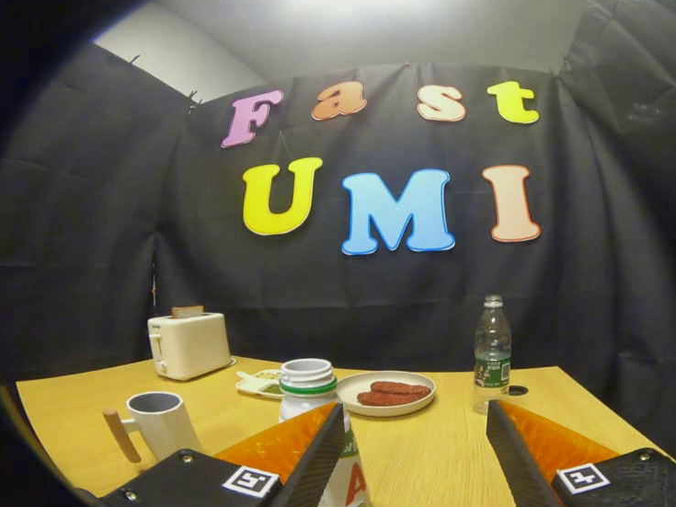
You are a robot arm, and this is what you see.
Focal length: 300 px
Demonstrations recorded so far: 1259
Operator: In this picture, how far from the camera is the worktop located at x=429, y=488 in inches?
Robot: approx. 8.0 inches
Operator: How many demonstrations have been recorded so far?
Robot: So far, 1259 demonstrations have been recorded.
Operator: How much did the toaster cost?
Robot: I can't tell the toaster's price from a photo.
Operator: Need the farther of the point at x=166, y=228 and the point at x=548, y=195 from the camera.
Robot: the point at x=166, y=228
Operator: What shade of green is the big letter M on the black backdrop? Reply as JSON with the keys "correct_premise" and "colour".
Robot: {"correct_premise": false, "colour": "blue"}
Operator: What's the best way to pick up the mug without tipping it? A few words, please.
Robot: Grip its handle, keeping it upright.
Operator: Tell me the distance from the camera to the point at x=380, y=118. Answer in inches.
Robot: approx. 37.9 inches
